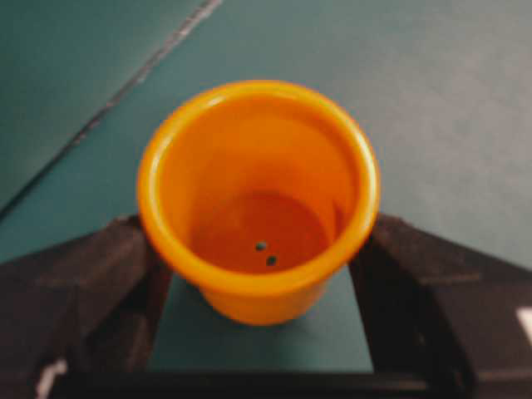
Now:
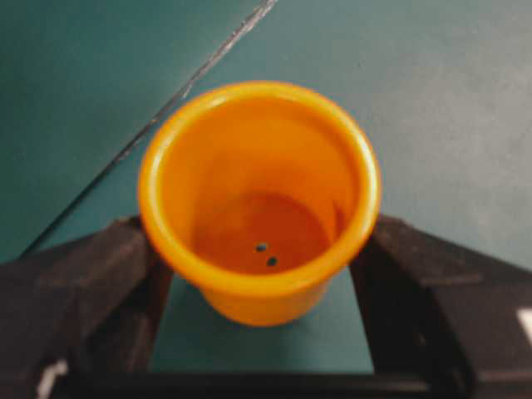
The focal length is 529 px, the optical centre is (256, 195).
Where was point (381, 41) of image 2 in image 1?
[337, 27]
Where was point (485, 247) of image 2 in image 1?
[438, 223]
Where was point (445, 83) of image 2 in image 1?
[400, 66]
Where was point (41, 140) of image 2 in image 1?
out of view
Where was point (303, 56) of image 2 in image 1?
[260, 42]
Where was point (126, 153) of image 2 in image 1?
[81, 138]
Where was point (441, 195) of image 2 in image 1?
[395, 174]
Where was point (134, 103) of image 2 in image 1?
[88, 88]
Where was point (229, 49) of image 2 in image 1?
[187, 35]
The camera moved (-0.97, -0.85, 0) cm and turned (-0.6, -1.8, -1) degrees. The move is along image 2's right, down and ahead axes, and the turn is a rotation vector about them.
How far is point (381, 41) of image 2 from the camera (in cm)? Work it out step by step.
Match in image 1: (337, 27)
Lens distortion: small
Without the rotation = (337, 27) rotated by (0.6, 1.8, 1) degrees = (357, 22)
Shift in x = 357 - 381 = -24 px
Pixels from centre = 357 - 256 = 101 px
Depth = (focal length * move right - pixels from centre * move ahead) / shift = (529 * (-0.97) - 101 * 0) / (-24) = (-513.13 - 0) / (-24) = -513.13 / (-24) = 21.4 cm
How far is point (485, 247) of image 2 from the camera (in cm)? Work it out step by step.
Match in image 1: (438, 223)
Lens distortion: small
Without the rotation = (438, 223) rotated by (0.6, 1.8, 1) degrees = (456, 221)
Shift in x = 456 - 485 = -29 px
Pixels from centre = 456 - 256 = 200 px
Depth = (focal length * move right - pixels from centre * move ahead) / shift = (529 * (-0.97) - 200 * 0) / (-29) = (-513.13 - 0) / (-29) = -513.13 / (-29) = 17.7 cm
